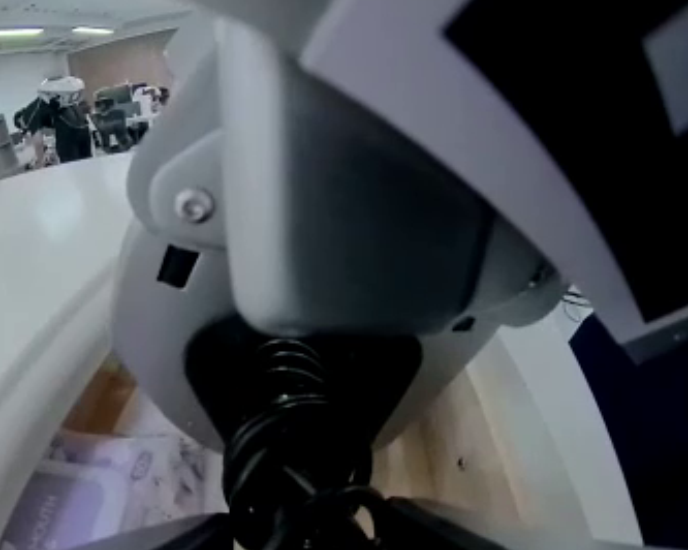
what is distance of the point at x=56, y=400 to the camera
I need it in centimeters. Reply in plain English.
The point at x=56, y=400 lies at roughly 7.3 cm from the camera.
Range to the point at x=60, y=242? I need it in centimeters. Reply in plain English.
The estimated depth of the point at x=60, y=242 from the camera is 13.4 cm.
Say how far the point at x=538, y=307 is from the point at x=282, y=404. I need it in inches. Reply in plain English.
distance from the point at x=538, y=307 to the point at x=282, y=404 is roughly 3.6 in
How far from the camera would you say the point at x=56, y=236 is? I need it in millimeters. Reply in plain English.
In camera coordinates, the point at x=56, y=236 has a depth of 140 mm.
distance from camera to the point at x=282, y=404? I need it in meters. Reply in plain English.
The distance between the lens and the point at x=282, y=404 is 0.085 m.
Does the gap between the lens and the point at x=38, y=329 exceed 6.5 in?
no
